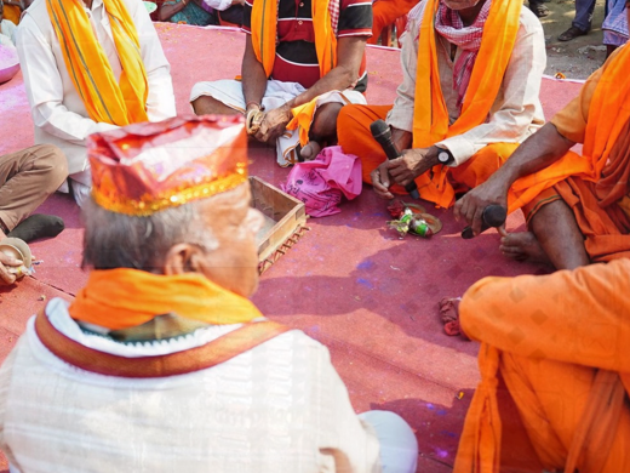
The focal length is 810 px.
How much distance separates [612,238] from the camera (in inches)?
130

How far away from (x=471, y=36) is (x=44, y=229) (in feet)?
7.92

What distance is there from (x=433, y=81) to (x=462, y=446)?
235 centimetres

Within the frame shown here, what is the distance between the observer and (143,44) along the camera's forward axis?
465cm

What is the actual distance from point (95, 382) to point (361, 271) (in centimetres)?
244

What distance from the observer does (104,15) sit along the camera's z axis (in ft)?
14.6

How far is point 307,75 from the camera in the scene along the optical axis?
497cm

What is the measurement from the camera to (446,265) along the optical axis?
388 centimetres

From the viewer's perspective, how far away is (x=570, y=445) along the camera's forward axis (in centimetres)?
223

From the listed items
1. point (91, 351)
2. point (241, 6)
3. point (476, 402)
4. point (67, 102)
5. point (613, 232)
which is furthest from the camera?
point (241, 6)

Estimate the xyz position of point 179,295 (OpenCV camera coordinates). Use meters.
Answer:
(-0.26, 0.11, 1.52)

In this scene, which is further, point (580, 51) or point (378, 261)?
point (580, 51)

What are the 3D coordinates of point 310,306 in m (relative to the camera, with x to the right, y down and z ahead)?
(-0.03, 0.30, 3.56)

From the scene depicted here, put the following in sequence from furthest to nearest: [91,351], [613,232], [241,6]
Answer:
[241,6], [613,232], [91,351]

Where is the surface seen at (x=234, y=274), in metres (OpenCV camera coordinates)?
(-0.17, 0.08, 1.66)

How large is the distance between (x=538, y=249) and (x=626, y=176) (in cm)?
49

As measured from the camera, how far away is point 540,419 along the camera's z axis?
2.27 metres

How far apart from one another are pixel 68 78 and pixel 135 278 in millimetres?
3308

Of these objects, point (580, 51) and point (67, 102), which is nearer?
point (67, 102)

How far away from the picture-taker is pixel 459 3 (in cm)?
408

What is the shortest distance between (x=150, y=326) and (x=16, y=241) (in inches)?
98.2

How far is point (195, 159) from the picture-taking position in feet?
5.15

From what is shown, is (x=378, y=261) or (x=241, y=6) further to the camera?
(x=241, y=6)
